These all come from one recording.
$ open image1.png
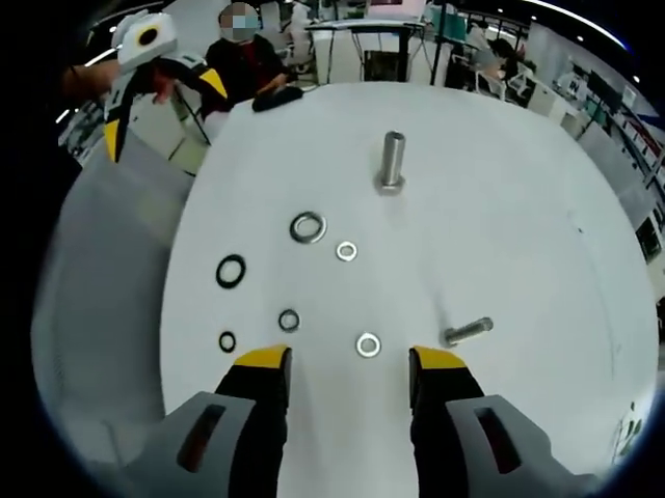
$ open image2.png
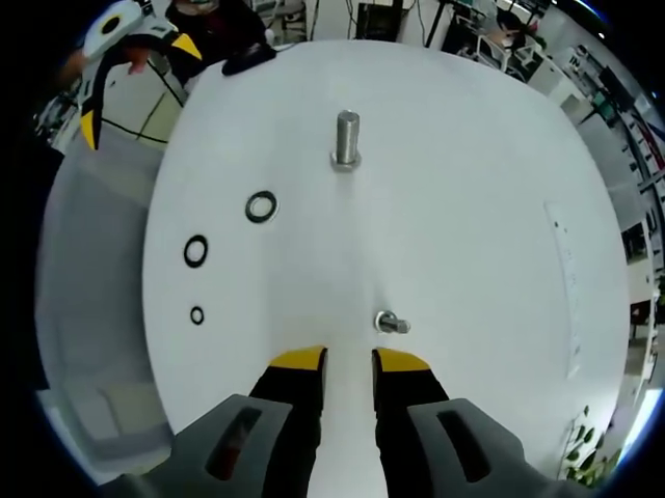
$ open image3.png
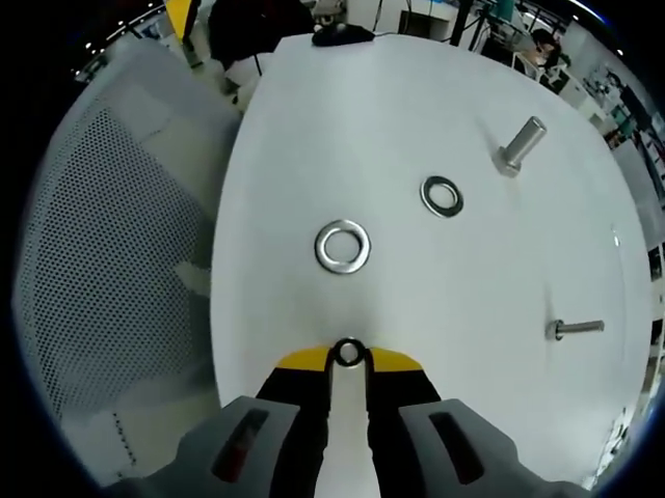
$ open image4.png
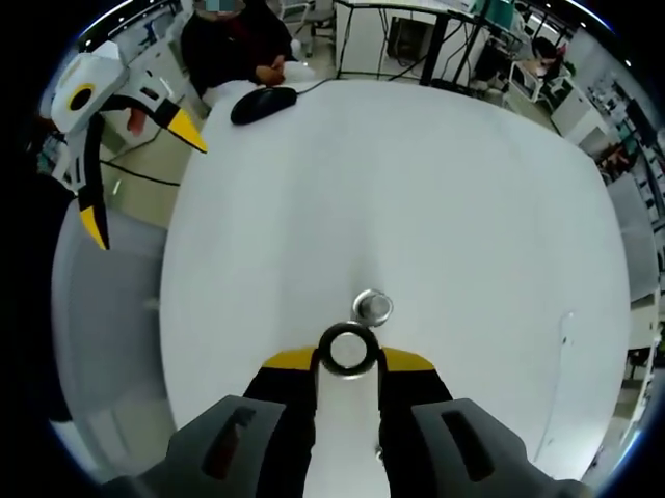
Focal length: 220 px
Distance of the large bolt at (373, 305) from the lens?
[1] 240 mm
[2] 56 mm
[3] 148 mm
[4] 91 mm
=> 3
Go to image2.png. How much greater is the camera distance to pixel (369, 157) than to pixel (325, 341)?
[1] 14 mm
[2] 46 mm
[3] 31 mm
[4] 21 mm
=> 2
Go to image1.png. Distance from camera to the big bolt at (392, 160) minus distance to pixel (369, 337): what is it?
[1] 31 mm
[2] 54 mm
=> 1
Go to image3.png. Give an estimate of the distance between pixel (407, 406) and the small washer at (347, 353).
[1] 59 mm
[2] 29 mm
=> 1
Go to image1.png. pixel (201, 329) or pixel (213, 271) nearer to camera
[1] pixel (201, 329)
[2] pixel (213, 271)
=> 1
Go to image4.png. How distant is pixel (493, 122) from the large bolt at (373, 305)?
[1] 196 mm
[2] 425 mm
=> 2
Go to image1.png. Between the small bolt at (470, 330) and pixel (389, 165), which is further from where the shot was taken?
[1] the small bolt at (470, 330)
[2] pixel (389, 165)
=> 2
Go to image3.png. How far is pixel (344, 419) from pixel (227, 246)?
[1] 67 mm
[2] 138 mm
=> 2
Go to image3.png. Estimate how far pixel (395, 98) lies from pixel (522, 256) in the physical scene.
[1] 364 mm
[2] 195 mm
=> 2
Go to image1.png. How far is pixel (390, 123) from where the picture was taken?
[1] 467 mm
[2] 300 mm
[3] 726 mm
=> 2
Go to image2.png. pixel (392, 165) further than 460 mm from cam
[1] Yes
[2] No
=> 2
